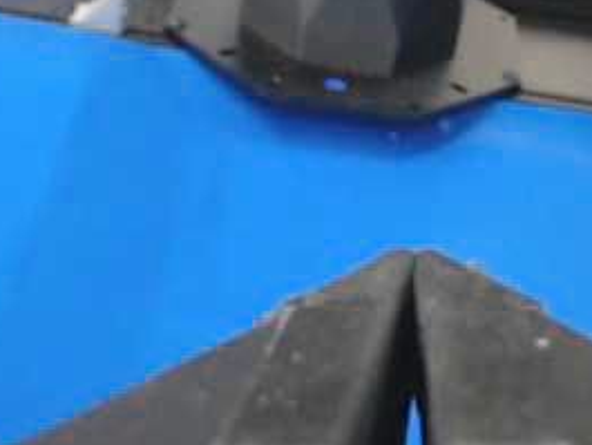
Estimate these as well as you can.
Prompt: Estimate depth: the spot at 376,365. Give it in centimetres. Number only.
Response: 11.8

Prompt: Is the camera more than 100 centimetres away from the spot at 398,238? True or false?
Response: false

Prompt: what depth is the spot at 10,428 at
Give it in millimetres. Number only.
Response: 537

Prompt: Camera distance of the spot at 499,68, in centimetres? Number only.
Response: 78.8

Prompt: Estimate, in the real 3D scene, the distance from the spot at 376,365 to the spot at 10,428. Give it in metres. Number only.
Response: 0.438

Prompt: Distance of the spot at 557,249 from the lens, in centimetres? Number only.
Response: 68.4

